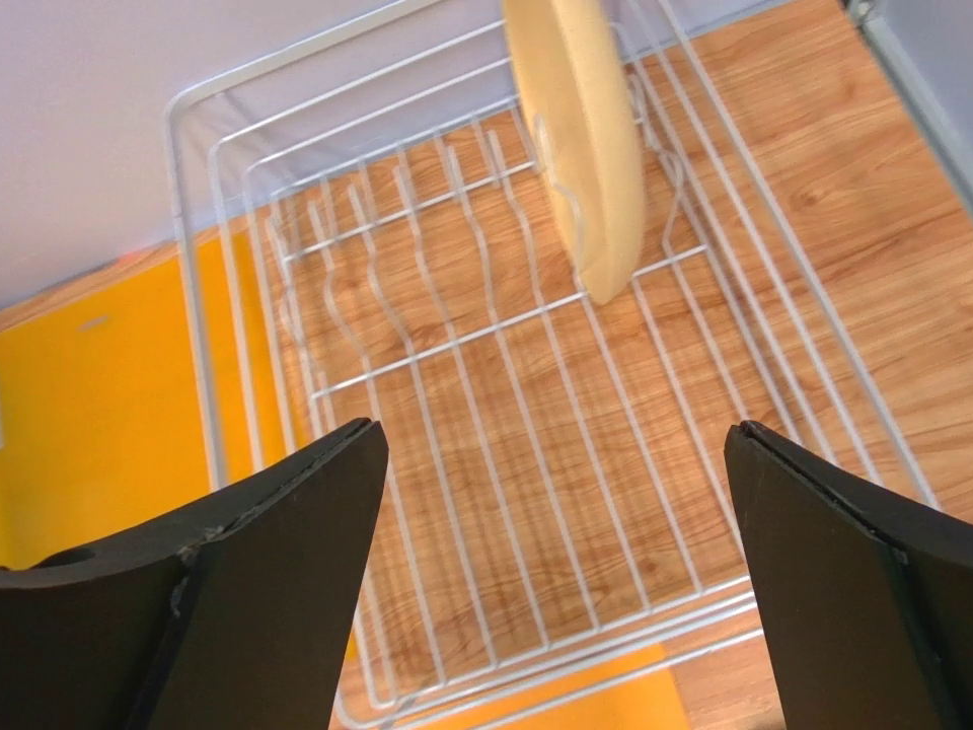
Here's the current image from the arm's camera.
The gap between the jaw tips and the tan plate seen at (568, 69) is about 18cm.
